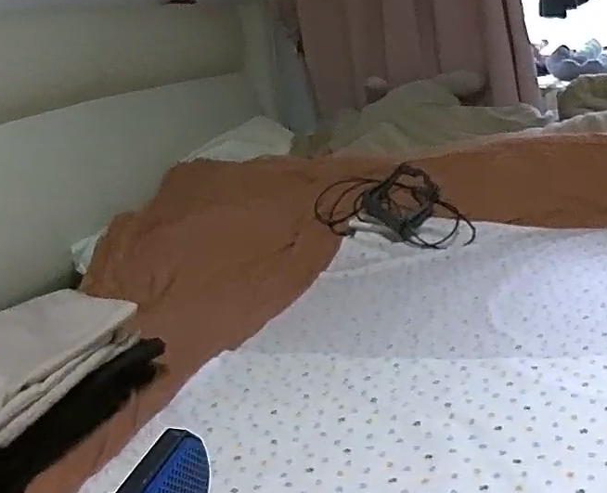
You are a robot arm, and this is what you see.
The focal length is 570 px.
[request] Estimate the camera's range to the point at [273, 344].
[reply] 72.8 cm
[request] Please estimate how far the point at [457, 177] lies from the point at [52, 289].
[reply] 83.1 cm
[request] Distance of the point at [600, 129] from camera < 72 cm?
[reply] No
